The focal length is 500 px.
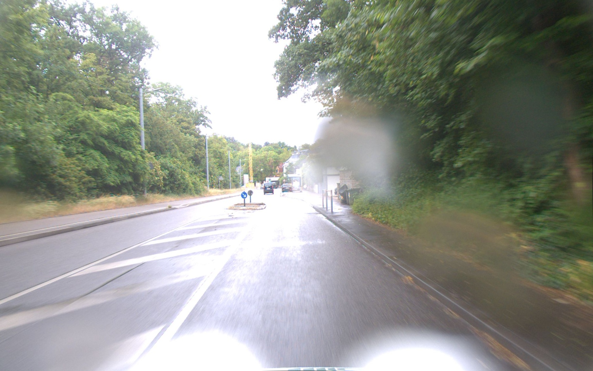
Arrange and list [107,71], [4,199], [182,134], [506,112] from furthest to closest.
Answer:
[182,134] → [107,71] → [4,199] → [506,112]

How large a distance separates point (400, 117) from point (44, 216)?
49.9 feet

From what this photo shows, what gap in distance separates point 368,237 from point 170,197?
35.0 m

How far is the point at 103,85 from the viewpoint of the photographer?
46231 mm

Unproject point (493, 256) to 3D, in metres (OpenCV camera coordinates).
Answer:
(3.24, 1.18, 8.43)

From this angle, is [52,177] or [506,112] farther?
[52,177]

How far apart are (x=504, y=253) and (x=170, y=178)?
4580 centimetres

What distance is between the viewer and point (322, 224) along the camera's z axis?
19.3 m

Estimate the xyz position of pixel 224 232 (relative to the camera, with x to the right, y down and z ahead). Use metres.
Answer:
(-2.44, 1.52, 15.79)

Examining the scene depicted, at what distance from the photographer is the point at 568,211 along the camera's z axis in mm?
7198

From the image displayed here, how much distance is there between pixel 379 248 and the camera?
11.3 metres

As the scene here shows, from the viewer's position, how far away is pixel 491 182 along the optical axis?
10.5 metres

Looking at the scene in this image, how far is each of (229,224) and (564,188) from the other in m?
13.0

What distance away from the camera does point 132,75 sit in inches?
1881

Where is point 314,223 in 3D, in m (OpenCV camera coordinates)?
(0.53, 1.52, 19.41)

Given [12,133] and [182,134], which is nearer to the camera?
[12,133]

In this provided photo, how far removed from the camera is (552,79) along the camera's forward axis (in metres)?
7.10

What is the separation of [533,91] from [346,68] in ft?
26.8

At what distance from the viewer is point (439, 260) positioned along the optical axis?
29.6 ft

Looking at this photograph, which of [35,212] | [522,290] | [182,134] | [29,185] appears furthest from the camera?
[182,134]

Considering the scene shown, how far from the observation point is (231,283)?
7727 mm

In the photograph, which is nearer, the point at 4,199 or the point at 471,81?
the point at 471,81

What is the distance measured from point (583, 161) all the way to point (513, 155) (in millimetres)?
2536
